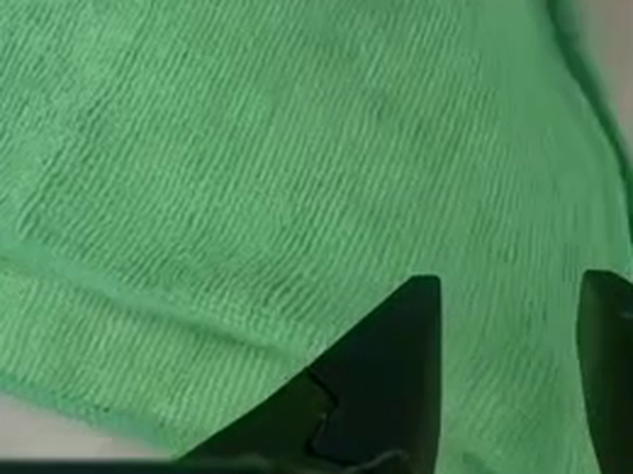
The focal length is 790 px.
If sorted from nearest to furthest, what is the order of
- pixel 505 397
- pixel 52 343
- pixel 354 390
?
pixel 354 390 → pixel 505 397 → pixel 52 343

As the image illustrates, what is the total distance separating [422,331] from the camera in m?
0.089

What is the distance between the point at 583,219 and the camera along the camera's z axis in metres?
0.180

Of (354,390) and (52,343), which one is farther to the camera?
(52,343)

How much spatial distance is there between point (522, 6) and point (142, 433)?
14.0 cm

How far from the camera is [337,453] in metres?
0.063

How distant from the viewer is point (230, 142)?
7.95 inches

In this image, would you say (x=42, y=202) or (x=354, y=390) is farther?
(x=42, y=202)

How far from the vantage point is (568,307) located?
6.90 inches

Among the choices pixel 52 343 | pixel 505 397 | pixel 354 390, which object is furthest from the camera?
pixel 52 343

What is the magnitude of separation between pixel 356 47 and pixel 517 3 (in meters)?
0.043

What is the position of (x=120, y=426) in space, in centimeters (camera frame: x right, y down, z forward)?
(-4.4, 4.3, 19.3)

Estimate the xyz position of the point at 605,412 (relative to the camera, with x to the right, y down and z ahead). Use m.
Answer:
(0.034, 0.021, 0.090)

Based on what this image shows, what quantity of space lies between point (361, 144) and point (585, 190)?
0.055 m

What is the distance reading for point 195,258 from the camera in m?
0.198

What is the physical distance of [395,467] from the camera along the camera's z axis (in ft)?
0.233

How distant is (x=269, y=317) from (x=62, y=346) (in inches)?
2.00

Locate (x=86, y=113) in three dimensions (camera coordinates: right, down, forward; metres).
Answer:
(-0.058, -0.032, 0.212)

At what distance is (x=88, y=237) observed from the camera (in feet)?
0.675

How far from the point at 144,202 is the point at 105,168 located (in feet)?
0.047

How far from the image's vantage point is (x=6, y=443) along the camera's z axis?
19.8 centimetres
